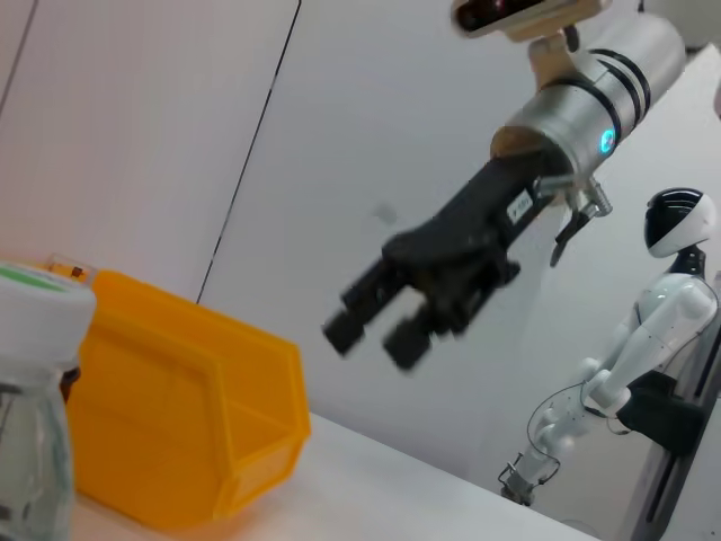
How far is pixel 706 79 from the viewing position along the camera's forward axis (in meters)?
2.23

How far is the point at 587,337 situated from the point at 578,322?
0.185 feet

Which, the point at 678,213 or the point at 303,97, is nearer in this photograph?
the point at 303,97

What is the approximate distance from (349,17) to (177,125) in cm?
28.1

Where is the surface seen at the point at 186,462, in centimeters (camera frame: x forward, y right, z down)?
(42.1, -10.2, 11.6)

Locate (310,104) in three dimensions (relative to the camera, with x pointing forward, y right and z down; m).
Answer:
(0.865, -0.054, -0.213)

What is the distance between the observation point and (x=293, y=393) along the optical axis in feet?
1.74

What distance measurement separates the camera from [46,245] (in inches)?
23.40

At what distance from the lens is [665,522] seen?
1.81 meters

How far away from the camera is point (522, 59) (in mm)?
811

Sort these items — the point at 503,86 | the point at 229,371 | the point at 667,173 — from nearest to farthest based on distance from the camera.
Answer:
the point at 229,371 < the point at 503,86 < the point at 667,173

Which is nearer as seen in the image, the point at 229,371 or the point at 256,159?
the point at 229,371

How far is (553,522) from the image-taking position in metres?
0.73

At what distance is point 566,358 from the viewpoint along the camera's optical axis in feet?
7.65

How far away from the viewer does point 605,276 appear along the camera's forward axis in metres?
2.31

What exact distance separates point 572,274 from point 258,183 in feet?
5.54

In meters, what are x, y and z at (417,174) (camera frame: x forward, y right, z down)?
(0.836, 0.078, -0.121)

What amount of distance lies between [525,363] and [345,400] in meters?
1.63

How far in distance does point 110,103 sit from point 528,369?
1.99 metres

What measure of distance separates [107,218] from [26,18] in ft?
0.69

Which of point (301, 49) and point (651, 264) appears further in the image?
point (651, 264)

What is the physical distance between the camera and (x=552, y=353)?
234.1 cm

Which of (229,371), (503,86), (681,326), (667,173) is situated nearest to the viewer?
(229,371)
